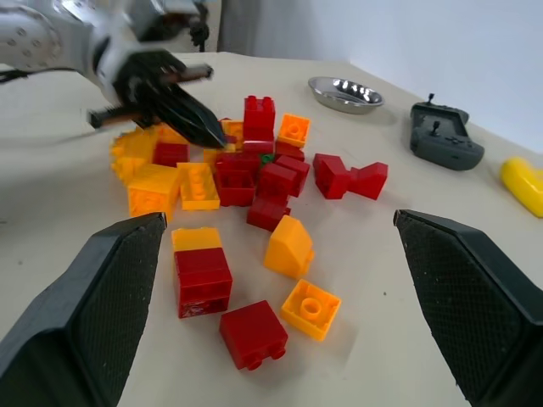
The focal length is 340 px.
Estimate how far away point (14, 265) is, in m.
0.21
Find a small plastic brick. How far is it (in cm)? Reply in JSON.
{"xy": [255, 337], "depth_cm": 18.9}
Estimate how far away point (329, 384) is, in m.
0.19
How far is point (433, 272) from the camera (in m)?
0.08
